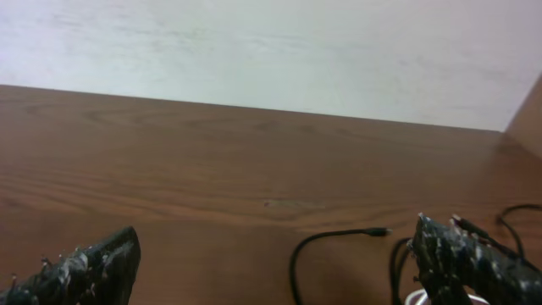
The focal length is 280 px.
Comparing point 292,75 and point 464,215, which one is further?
point 292,75

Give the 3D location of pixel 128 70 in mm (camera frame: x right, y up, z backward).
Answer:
(-293, 168, -570)

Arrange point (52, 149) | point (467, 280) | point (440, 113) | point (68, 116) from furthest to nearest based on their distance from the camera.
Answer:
point (440, 113) → point (68, 116) → point (52, 149) → point (467, 280)

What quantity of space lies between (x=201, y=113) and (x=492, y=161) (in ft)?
1.896

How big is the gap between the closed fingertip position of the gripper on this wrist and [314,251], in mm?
226

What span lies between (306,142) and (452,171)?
0.853 ft

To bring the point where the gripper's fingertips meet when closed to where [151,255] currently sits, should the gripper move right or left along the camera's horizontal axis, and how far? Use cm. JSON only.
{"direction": "left", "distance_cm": 11.8}

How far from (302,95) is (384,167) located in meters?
0.234

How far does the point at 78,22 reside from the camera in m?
0.524

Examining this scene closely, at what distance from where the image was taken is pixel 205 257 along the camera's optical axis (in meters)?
0.281

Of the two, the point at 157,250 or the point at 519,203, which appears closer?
the point at 157,250

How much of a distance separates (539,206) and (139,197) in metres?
0.579

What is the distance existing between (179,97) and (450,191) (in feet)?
1.768

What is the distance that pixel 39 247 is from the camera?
0.885 ft

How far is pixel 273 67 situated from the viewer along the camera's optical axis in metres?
0.566

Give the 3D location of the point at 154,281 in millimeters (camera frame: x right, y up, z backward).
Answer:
(-106, -121, -253)

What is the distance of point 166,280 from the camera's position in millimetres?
255

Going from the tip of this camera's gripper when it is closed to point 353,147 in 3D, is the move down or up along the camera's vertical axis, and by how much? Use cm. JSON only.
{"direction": "up", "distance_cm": 4.1}

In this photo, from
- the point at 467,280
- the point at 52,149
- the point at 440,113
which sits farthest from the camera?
the point at 440,113

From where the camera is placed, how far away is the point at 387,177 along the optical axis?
1.443 feet

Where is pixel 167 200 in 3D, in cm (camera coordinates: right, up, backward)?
(-12.7, -6.2, -34.6)

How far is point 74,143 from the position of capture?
1.403 ft

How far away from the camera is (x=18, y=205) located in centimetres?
31.3

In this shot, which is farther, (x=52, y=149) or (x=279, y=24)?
(x=279, y=24)

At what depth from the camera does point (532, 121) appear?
58.8 centimetres

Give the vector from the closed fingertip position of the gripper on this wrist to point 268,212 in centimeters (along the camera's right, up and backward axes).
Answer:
(0.1, -4.2, -25.2)

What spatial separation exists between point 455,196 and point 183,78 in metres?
0.539
